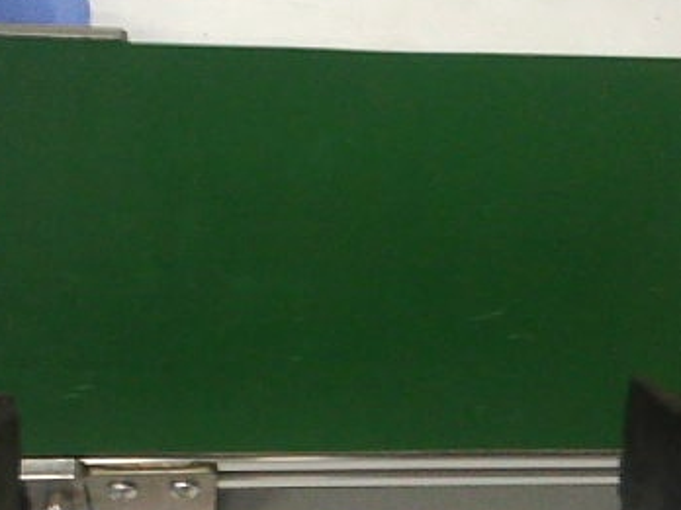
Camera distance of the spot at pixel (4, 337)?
25.7 cm
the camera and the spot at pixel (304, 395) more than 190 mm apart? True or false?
True
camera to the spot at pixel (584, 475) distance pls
25.9 cm
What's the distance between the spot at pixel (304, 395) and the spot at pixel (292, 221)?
5.7 cm
